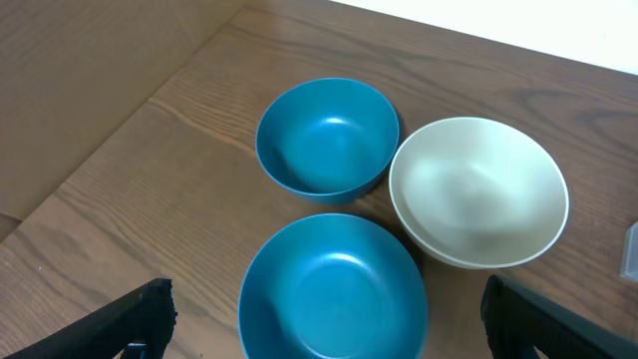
Along the approach vector, what's the offset from the TCP to the blue bowl at column 333, row 304? (in cm) Number only.
17.6
Is the target, the white cup, left or right of where the fingers are?
right
What's the vertical misalignment between the gripper heading and the blue bowl at column 333, row 304, seen in the wrist cam? (in cm)
down: 19.4
Lateral offset direction of the blue bowl at column 333, row 304 relative to the TCP: left or right?
right
